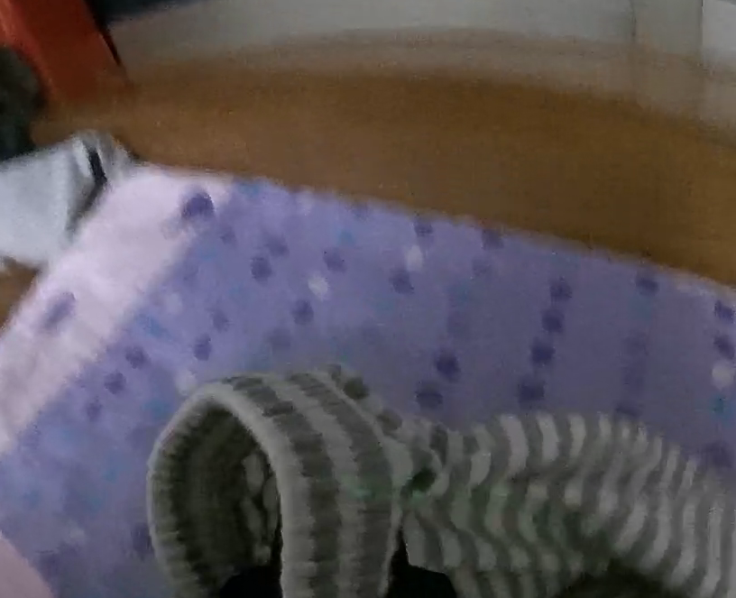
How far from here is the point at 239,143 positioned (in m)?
0.36

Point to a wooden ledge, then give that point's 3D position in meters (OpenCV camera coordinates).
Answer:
(499, 138), at (0.067, -0.083, 0.268)

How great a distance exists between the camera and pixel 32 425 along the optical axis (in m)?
0.27

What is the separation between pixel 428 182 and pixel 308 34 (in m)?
0.20

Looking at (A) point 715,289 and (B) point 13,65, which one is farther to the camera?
(B) point 13,65

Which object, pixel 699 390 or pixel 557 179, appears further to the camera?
pixel 557 179

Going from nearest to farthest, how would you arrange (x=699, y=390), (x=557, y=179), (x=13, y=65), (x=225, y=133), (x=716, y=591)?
(x=716, y=591) → (x=699, y=390) → (x=557, y=179) → (x=225, y=133) → (x=13, y=65)

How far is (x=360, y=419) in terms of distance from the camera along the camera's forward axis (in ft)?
0.33

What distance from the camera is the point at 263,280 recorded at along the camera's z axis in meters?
0.30

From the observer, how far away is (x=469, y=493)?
0.425ft

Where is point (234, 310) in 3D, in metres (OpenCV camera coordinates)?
(-0.071, 0.005, 0.289)

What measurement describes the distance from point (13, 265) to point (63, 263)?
0.08 m

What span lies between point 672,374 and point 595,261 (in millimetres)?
74

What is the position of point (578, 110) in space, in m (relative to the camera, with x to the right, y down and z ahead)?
(0.100, -0.092, 0.239)

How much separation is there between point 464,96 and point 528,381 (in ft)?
0.48

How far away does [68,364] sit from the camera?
29.5cm

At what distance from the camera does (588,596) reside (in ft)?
0.44

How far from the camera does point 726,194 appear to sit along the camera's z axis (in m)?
0.21
